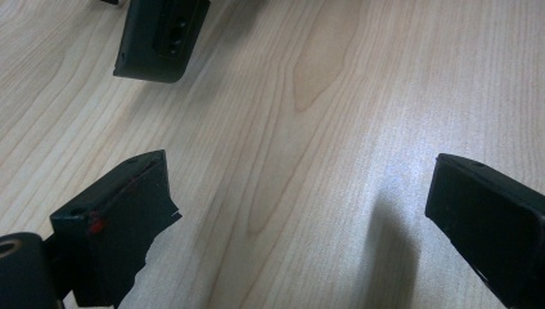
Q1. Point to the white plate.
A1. I don't see any white plate in this image.

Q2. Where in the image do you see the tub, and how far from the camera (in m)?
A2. I can't see the tub here.

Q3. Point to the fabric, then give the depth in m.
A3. I don't see the fabric anywhere in the frame.

